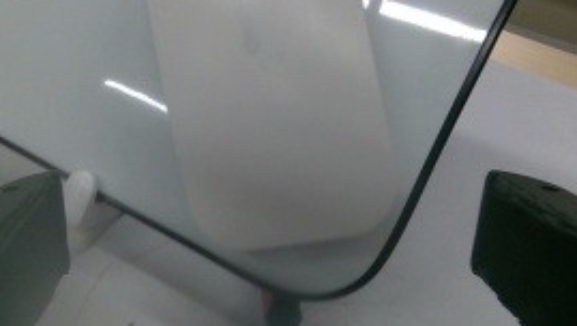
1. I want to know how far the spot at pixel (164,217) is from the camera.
Roughly 0.166 m.
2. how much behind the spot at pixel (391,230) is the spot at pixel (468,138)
Roughly 0.136 m.
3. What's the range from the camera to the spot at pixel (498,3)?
I'd say 0.145 m.
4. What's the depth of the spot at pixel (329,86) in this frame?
The spot at pixel (329,86) sits about 0.147 m away.
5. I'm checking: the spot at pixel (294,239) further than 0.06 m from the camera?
Yes
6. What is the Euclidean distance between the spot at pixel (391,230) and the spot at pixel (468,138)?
Close to 0.158 m.
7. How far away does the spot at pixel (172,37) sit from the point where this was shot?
The camera is 0.154 m from the spot at pixel (172,37).
